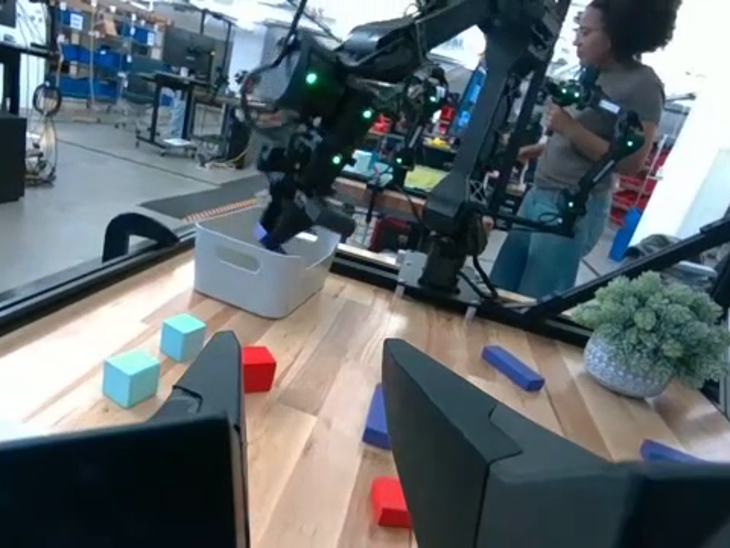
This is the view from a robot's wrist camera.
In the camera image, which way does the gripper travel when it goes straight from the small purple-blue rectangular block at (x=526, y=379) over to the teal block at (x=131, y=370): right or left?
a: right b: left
b
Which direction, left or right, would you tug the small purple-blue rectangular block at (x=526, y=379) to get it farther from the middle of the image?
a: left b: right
b
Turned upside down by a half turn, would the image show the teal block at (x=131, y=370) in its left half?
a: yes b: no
b
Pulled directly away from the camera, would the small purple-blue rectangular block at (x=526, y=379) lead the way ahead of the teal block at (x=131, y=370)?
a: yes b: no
a
